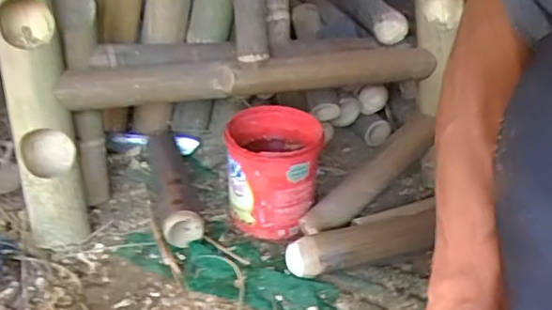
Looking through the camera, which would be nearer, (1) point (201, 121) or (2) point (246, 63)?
(2) point (246, 63)

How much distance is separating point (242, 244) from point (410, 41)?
0.452m

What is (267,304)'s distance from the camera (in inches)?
26.56

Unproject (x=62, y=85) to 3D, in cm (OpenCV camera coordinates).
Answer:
(-27.7, -9.1, 69.9)

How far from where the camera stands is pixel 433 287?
37.0 cm

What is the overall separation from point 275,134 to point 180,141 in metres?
0.222

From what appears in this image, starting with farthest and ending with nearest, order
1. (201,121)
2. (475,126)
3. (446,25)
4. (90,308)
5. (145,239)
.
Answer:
1. (201,121)
2. (446,25)
3. (145,239)
4. (90,308)
5. (475,126)

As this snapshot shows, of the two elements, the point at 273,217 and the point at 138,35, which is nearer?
the point at 273,217

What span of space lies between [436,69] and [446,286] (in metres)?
0.583

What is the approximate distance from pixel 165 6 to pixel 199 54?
0.111m

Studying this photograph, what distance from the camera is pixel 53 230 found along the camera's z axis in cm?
71.9

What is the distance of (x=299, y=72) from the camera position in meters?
0.797

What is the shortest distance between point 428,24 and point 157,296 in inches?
23.64

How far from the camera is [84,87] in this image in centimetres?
71.1

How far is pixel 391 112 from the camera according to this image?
1.072 metres

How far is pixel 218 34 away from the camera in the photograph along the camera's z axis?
0.916m

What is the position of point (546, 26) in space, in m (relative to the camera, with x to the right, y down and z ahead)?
(0.178, -0.084, 0.355)

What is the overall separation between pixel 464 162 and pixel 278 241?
0.458 m

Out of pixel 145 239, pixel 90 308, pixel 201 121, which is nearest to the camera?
pixel 90 308

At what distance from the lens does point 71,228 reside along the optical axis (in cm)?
72.7

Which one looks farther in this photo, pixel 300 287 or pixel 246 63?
pixel 246 63

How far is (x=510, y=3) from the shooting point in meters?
0.366

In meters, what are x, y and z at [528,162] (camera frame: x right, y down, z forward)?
(0.098, 0.003, 0.209)
